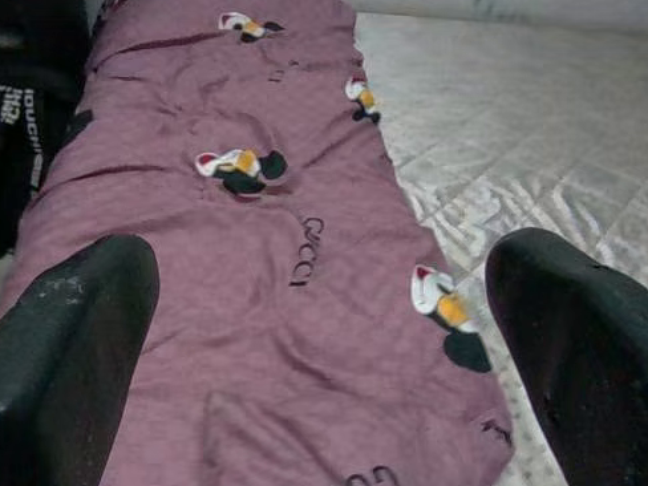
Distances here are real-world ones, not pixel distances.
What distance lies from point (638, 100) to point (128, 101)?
3.230 feet

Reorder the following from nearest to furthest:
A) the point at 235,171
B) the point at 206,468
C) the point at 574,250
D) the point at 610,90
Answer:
1. the point at 574,250
2. the point at 206,468
3. the point at 235,171
4. the point at 610,90

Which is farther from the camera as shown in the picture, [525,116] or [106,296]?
[525,116]

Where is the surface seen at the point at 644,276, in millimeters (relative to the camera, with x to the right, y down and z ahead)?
(395, 42, 691)

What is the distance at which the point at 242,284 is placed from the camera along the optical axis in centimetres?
55.8

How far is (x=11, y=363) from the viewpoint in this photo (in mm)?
59

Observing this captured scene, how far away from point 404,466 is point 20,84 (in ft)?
3.103

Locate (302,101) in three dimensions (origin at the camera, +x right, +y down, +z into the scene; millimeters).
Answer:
(-36, -226, 856)

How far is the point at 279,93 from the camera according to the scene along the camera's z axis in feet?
2.837

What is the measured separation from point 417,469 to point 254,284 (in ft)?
0.803

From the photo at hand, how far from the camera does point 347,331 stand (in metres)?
0.535

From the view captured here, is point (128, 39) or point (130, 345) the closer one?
point (130, 345)

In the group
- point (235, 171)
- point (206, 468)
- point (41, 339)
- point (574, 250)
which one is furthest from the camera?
point (235, 171)

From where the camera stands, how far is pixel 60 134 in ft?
3.262

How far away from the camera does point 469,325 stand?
0.569 m

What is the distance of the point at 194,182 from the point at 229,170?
48 mm

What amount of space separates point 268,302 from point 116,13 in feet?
2.601

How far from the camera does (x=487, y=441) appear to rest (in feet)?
1.509

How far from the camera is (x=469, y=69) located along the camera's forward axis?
112.9cm

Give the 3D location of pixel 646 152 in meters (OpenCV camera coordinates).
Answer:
(0.545, -0.155, 0.944)

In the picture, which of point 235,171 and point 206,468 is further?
point 235,171

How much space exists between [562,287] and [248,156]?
0.668 meters

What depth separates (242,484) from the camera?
0.373 m
